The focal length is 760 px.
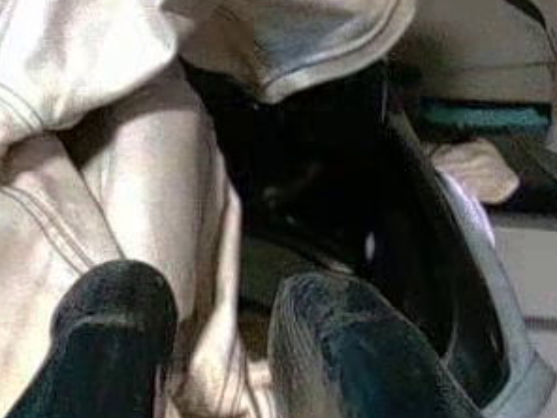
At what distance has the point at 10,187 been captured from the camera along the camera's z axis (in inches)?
11.57

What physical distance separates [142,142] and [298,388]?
258 mm

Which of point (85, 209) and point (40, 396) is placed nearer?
point (40, 396)

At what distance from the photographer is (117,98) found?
0.33 meters

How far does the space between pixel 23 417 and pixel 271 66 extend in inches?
14.17

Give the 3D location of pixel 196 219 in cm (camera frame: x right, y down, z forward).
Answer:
(-3.9, 0.5, 35.0)

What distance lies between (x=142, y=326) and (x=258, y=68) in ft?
1.13

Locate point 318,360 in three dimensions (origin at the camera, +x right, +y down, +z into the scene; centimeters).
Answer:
(0.4, 1.6, 8.1)

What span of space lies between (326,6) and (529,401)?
9.05 inches

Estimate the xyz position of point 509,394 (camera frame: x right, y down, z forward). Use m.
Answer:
(0.118, 0.097, 0.416)

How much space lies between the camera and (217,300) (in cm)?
36.9

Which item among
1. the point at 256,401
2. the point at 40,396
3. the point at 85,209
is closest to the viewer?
the point at 40,396

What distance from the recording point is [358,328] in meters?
0.08

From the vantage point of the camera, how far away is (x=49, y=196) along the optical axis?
0.30m

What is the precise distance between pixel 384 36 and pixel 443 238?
18.1cm

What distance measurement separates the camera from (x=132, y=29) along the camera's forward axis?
32.6 cm

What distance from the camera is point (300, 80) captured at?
1.363ft

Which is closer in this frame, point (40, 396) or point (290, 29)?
point (40, 396)

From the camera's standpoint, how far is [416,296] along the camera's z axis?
1.626 feet

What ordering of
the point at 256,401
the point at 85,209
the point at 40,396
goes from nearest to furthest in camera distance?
1. the point at 40,396
2. the point at 85,209
3. the point at 256,401

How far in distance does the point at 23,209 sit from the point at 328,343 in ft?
0.77

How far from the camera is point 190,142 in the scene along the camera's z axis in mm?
357
